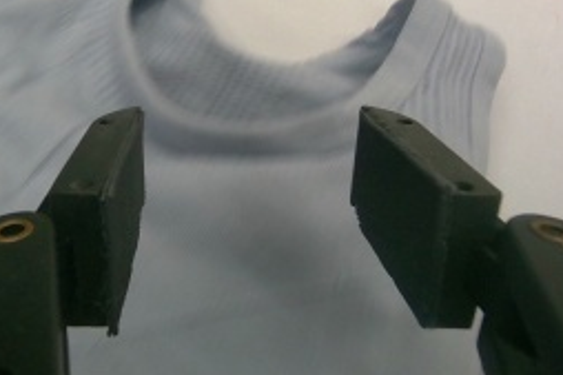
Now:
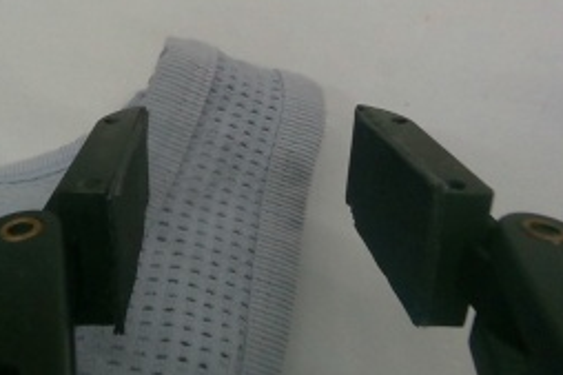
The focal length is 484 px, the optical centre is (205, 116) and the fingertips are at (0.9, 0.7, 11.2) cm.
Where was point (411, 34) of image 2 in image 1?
[546, 26]
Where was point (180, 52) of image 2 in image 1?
[425, 3]
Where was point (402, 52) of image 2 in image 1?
[539, 37]
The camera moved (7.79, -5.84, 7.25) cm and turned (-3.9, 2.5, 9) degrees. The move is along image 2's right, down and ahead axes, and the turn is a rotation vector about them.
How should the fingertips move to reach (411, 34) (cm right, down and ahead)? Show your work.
Same point in image 1: (546, 26)
Lens distortion: small
With the camera's turn undone = (546, 26) rotated by (3.9, -2.5, -9) degrees = (501, -56)
Disparity in x = 501 - 411 = 90 px
Pixels from centre = 501 - 205 = 296 px
Depth = (focal length * move right - pixels from centre * move ahead) / disparity = (484 * 7.79 - 296 * 7.25) / 90 = (3770.36 - 2146) / 90 = 1624.36 / 90 = 18.0 cm
Right of the camera = (x - centre x) * depth / focal length = (411 - 205) * 18.0 / 484 = 7.7 cm
Down from the camera = (y - centre y) * depth / focal length = (34 - 116) * 18.0 / 484 = -3.0 cm
From the fingertips = (right, down, depth) - fingertips = (7.7, -3.0, 18.0) - (0.9, 0.7, 11.2) = (6.8, -3.7, 6.8) cm
Would closing now pinch that exact spot? no
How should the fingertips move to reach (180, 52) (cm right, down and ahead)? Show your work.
Same point in image 1: (425, 3)
Lens distortion: small
With the camera's turn undone = (425, 3) rotated by (3.9, -2.5, -9) degrees = (381, -62)
Disparity in x = 381 - 180 = 201 px
Pixels from centre = 381 - 205 = 176 px
Depth = (focal length * move right - pixels from centre * move ahead) / disparity = (484 * 7.79 - 176 * 7.25) / 201 = (3770.36 - 1276) / 201 = 2494.36 / 201 = 12.4 cm
Right of the camera = (x - centre x) * depth / focal length = (180 - 205) * 12.4 / 484 = -0.6 cm
Down from the camera = (y - centre y) * depth / focal length = (52 - 116) * 12.4 / 484 = -1.6 cm
From the fingertips = (right, down, depth) - fingertips = (-0.6, -1.6, 12.4) - (0.9, 0.7, 11.2) = (-1.5, -2.3, 1.2) cm
Would closing now pinch that exact spot? no
